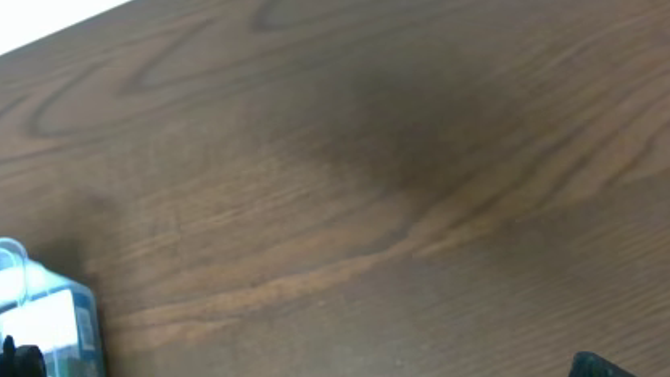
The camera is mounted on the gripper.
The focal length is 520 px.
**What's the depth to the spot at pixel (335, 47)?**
Roughly 18.5 inches.

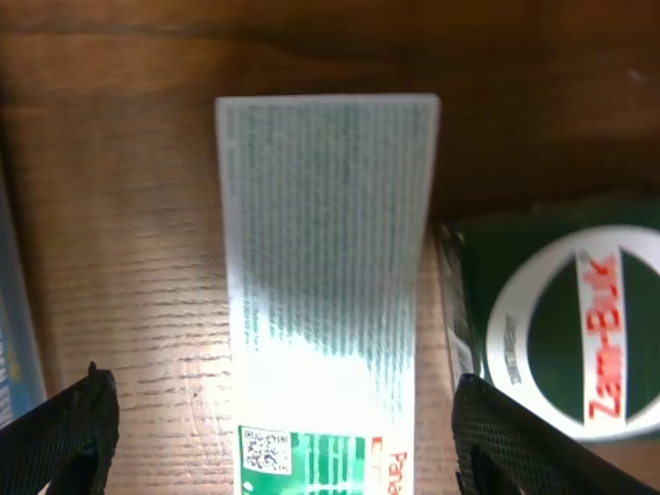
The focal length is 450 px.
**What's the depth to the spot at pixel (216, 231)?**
Roughly 5.2 inches.

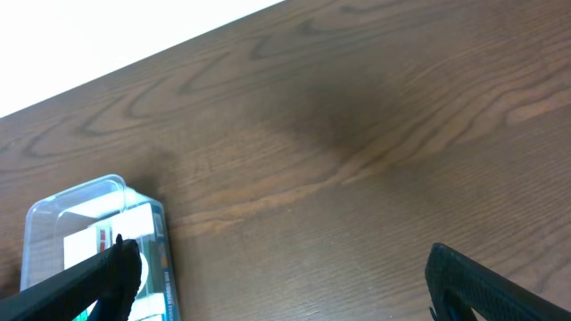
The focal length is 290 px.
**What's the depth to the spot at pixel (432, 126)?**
Roughly 15.3 inches.

